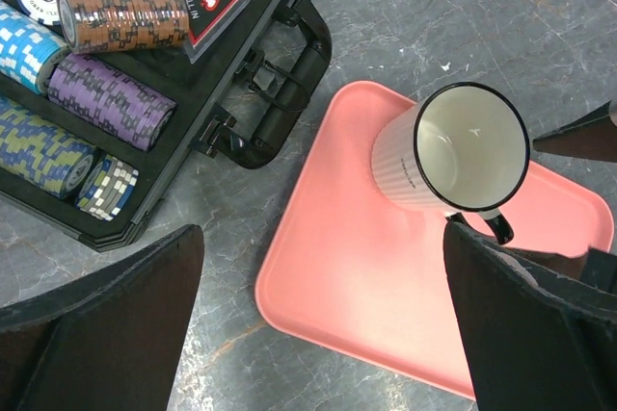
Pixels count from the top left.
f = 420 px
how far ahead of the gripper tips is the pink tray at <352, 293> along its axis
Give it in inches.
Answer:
3 in.
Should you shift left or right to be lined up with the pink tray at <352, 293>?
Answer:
Right.
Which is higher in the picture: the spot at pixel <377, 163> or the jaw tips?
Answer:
The spot at pixel <377, 163>.
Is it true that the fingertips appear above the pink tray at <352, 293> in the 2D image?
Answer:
Yes.
